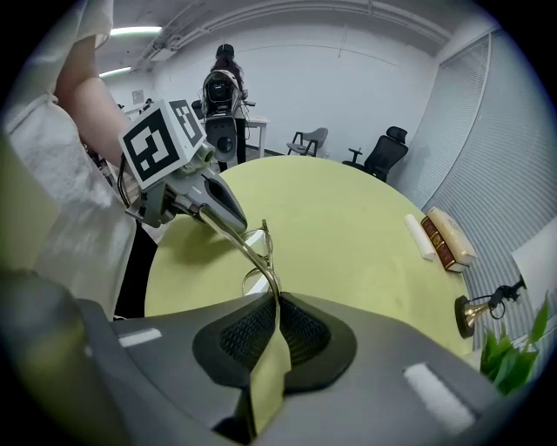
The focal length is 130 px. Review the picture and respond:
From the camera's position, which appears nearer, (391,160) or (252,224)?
(252,224)

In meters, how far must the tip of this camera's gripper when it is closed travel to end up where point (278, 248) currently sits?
0.110

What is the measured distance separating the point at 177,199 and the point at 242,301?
134 mm

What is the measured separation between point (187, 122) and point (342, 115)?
2445mm

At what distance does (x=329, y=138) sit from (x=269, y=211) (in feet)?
7.715

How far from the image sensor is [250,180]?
35.8cm

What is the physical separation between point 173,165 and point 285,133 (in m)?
2.737

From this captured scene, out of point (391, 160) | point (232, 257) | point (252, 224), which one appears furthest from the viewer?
point (391, 160)

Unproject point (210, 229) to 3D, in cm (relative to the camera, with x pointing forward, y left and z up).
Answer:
(22.3, 12.3, -0.9)

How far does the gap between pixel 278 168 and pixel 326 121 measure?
214.8 centimetres

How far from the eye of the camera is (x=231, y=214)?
17.7cm

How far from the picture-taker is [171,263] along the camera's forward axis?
16.6 centimetres

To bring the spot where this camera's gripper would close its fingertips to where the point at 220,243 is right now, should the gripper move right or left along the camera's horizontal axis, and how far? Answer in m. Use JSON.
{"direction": "left", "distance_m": 0.088}

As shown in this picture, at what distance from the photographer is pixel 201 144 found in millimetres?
125

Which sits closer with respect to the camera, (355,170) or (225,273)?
(225,273)

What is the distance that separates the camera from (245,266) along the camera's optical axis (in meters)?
0.187

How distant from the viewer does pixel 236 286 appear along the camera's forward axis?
16.5 cm

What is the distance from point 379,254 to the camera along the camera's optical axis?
0.775 feet

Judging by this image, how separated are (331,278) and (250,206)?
212mm

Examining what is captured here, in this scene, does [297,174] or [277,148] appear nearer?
[297,174]

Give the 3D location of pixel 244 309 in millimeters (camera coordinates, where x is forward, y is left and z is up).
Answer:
(78, 22, -57)

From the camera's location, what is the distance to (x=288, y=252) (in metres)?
0.214

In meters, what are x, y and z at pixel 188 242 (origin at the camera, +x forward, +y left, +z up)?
(0.197, 0.152, -0.031)

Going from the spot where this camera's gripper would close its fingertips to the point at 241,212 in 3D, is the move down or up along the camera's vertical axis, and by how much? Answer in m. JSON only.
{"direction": "up", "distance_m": 0.073}

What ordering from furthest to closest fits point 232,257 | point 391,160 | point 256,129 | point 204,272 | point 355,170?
point 256,129, point 391,160, point 355,170, point 232,257, point 204,272

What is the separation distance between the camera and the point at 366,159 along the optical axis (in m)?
1.676

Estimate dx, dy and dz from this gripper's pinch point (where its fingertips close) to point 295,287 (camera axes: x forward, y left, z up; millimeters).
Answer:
(68, -32, -36)
